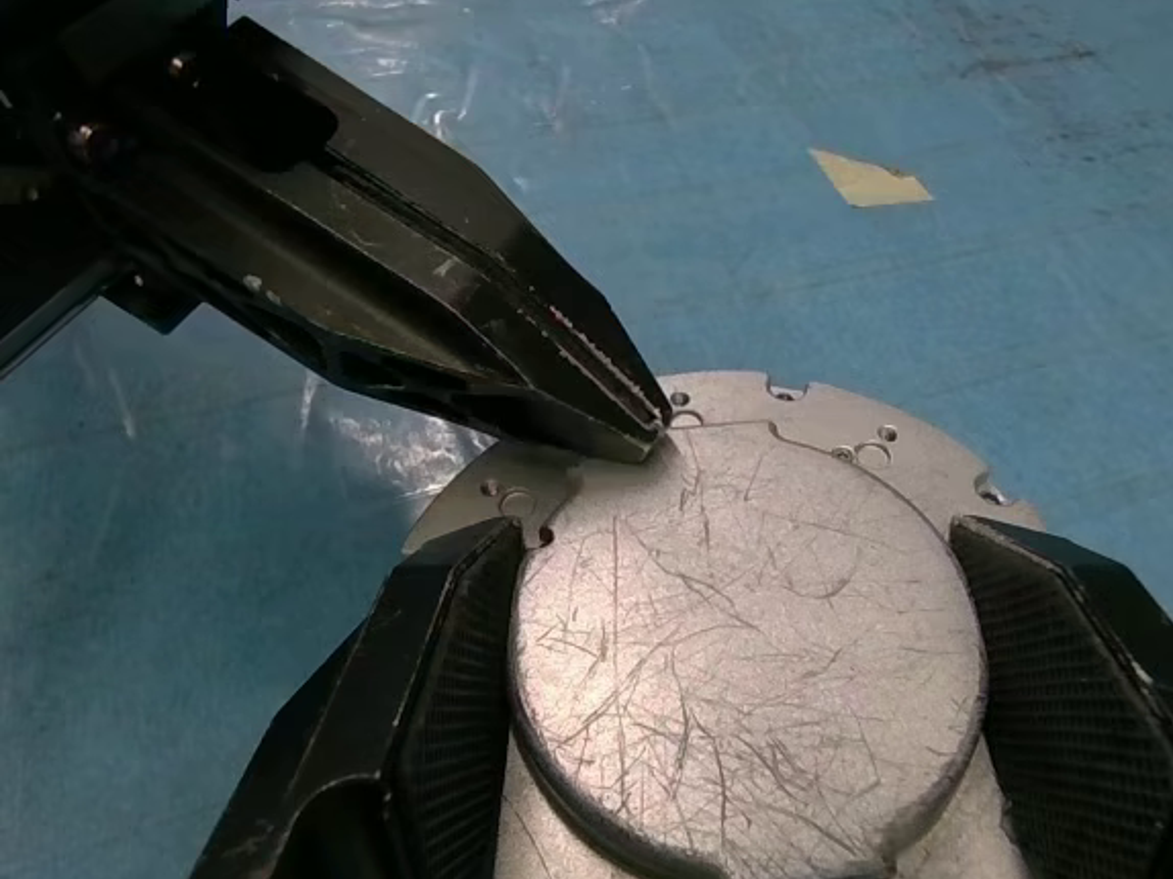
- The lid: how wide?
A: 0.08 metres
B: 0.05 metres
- B
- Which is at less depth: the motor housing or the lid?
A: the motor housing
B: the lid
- B
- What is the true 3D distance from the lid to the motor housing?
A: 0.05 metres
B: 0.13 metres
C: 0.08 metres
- A
